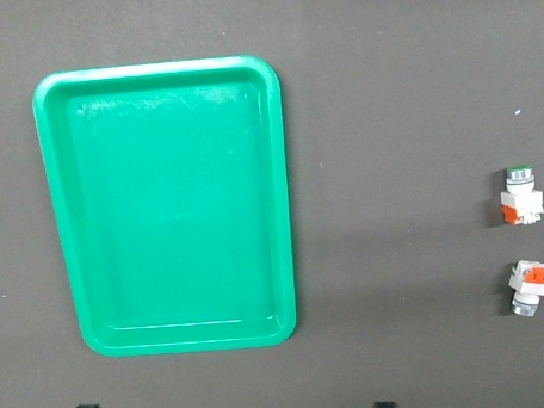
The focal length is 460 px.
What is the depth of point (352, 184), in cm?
53.9
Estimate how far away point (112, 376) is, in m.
0.614
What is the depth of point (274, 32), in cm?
49.2
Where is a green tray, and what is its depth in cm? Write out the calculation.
Location: (164, 69)
Edge pixels: (154, 64), (180, 353)
Apparent size = sqrt((180 - 154)**2 + (353 - 64)**2) = 290 px
Real size ~ 33.2 cm
Distance from the camera = focal length * real size / apparent size = 460 * 33.2 / 290 = 52.7 cm
